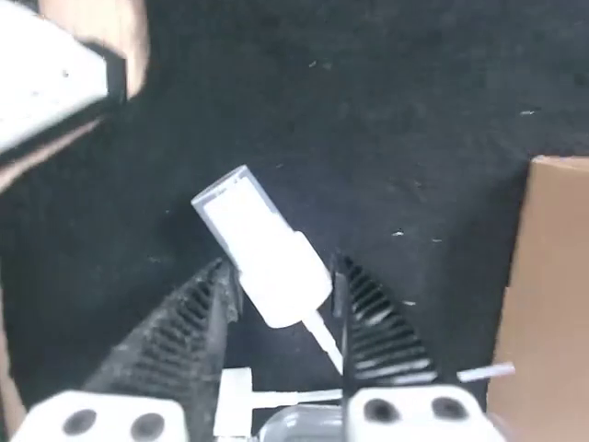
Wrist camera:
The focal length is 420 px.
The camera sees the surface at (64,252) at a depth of 14 cm.
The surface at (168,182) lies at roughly 13 cm from the camera.
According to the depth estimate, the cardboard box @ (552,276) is 14 cm from the camera.
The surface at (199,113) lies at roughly 13 cm from the camera.
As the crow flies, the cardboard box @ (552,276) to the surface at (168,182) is 13 cm.
